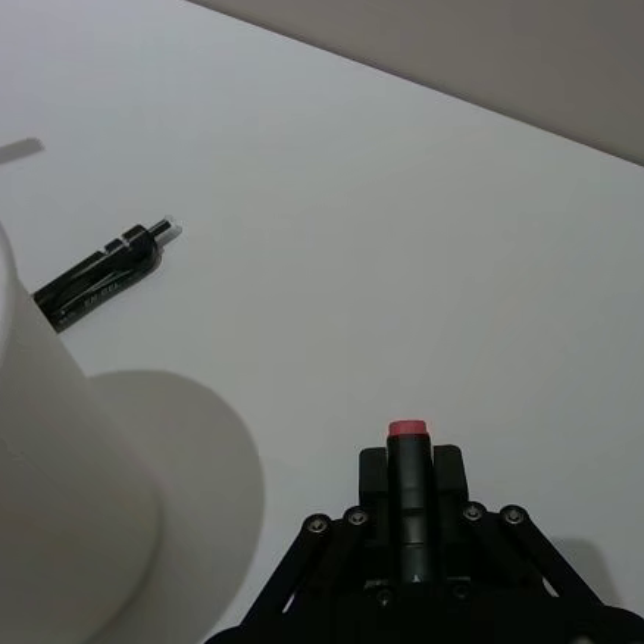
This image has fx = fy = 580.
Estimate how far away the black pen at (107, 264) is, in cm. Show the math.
True size ≈ 1.7 cm
Endpoints: (99, 251), (124, 289)
Apparent size = √((124 − 99)² + (289 − 251)²) = 45 px
Distance = focal length × true size / apparent size = 580 × 1.7 / 45 = 21.9 cm
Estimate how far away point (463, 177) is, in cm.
25.4
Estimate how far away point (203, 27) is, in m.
0.302
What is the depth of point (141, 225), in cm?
22.5
